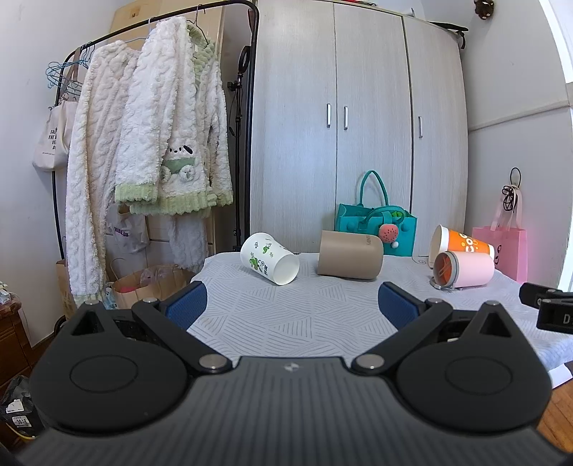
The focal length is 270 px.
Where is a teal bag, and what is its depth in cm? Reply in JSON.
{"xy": [353, 219], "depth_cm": 89.6}
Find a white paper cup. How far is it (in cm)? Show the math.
Position in the image: (263, 254)
Endpoints: (244, 243), (297, 273)
Size in pixels = sqrt((297 - 244)^2 + (273 - 243)^2) = 61 px
Actual size: about 9.9 cm
Distance = focal length * actual size / size in pixels = 270 * 9.9 / 61 = 43.8 cm
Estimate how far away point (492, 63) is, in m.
0.80
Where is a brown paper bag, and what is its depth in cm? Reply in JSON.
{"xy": [68, 304], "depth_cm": 89.4}
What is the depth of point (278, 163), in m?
1.04
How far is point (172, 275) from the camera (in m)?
1.01
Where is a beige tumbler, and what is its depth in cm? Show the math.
Position in the image: (347, 254)
Endpoints: (319, 252), (382, 258)
Size in pixels = sqrt((382 - 319)^2 + (258 - 252)^2) = 63 px
Actual size: about 10.3 cm
Distance = focal length * actual size / size in pixels = 270 * 10.3 / 63 = 44.1 cm
